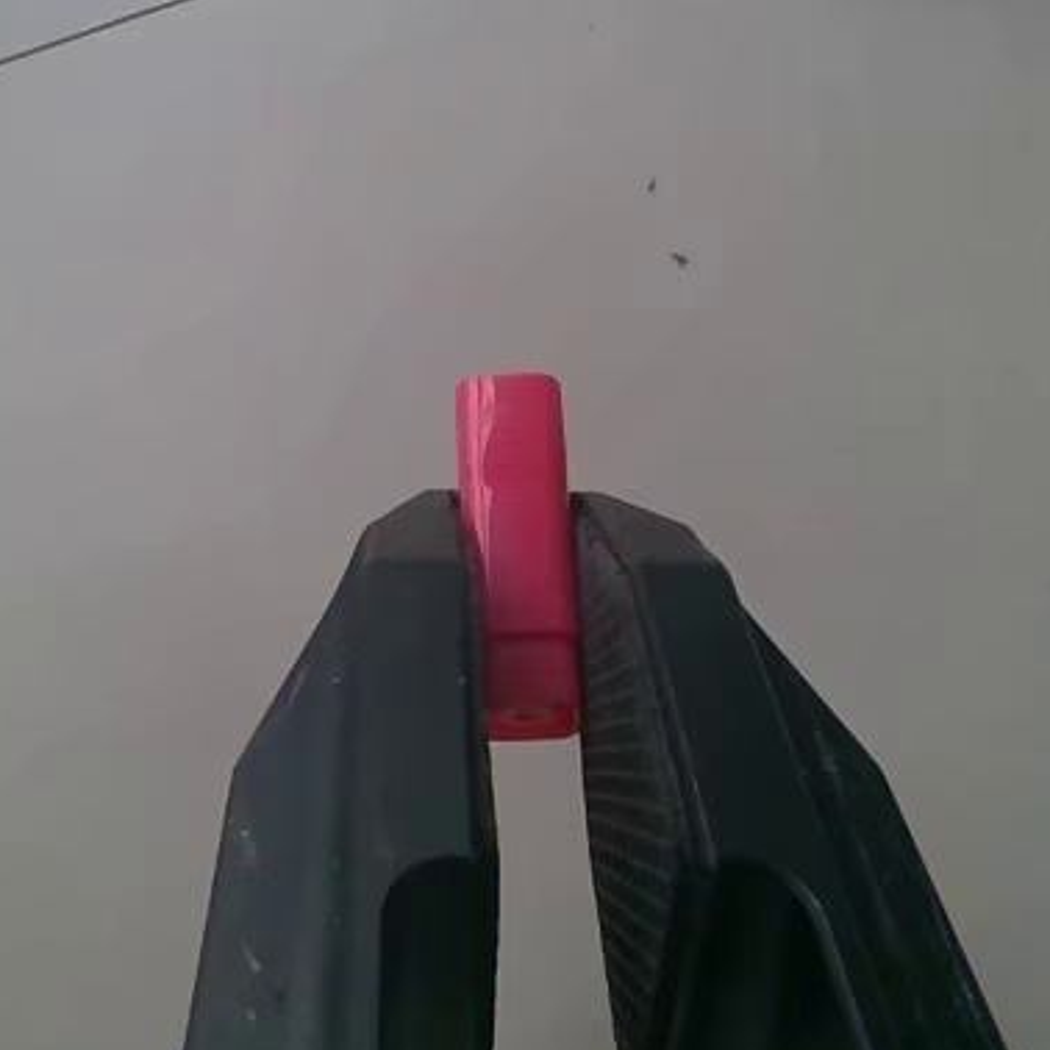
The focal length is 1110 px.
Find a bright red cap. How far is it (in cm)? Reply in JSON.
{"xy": [506, 415], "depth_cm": 9.7}
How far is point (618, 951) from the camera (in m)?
0.07
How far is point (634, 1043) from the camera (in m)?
0.07
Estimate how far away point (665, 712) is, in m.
0.07
